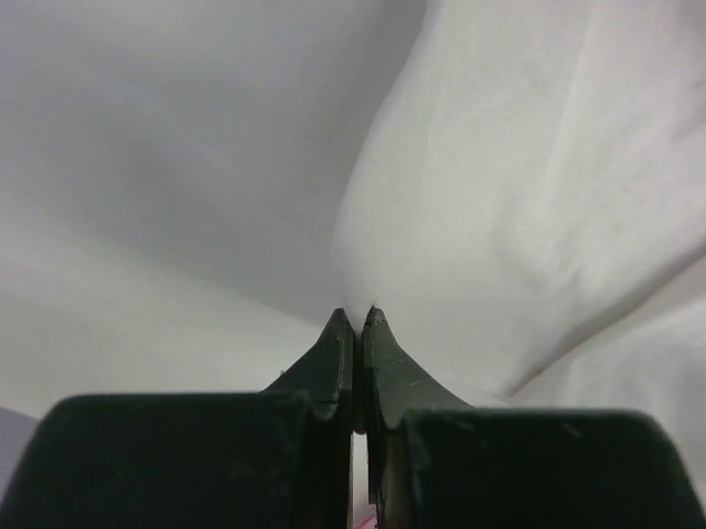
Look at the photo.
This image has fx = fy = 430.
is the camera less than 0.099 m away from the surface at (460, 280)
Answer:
Nope
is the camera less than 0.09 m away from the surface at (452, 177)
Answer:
Nope
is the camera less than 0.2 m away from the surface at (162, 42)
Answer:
Yep
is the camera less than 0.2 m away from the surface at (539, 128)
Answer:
Yep
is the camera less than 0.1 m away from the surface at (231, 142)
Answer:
Nope
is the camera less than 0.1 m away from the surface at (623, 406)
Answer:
Nope
